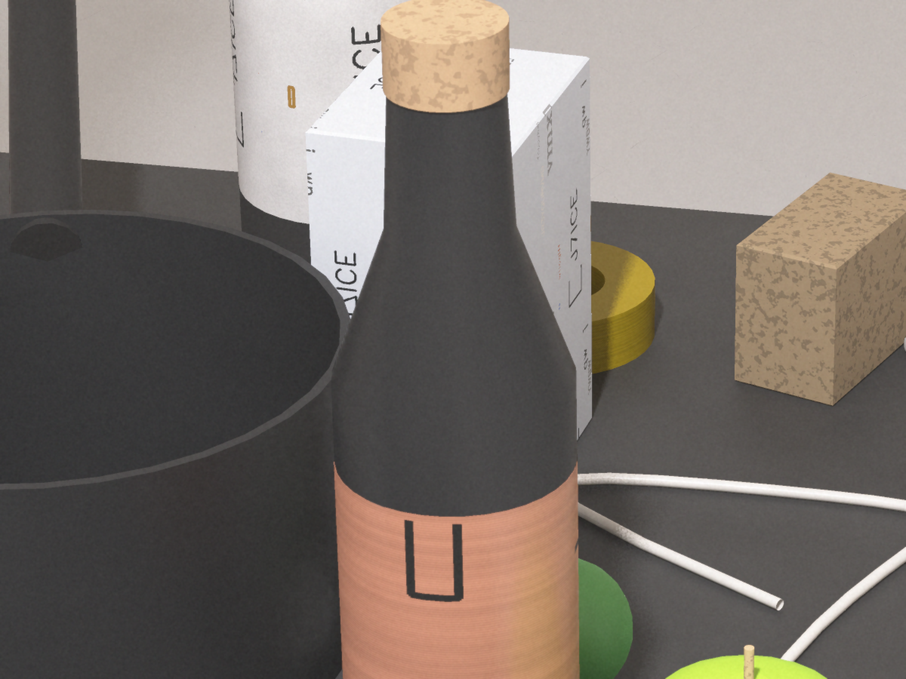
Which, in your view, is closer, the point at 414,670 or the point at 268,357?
the point at 414,670

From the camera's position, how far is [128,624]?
0.98 meters

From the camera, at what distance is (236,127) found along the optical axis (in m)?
1.24

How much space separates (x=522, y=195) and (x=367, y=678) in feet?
0.65

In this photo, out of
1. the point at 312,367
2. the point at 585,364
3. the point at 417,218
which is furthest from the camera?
the point at 585,364

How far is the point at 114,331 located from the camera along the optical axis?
1.12 m

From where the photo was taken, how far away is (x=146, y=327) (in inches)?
43.94

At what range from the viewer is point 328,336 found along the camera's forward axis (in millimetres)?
1058

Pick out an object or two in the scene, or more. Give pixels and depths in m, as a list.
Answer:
- bottle [454, 388]: 0.885 m

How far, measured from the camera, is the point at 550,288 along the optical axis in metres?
1.12

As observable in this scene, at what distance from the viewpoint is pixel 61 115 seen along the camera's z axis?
1.15 meters

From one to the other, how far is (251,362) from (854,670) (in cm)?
20.0

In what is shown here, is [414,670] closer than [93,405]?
Yes

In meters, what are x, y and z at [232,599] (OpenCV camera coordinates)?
(-0.059, 0.069, 0.993)

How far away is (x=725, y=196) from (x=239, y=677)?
2140mm

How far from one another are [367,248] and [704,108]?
7.252ft

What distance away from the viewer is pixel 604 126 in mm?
3252

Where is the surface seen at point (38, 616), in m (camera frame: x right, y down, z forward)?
(-0.108, 0.072, 0.973)
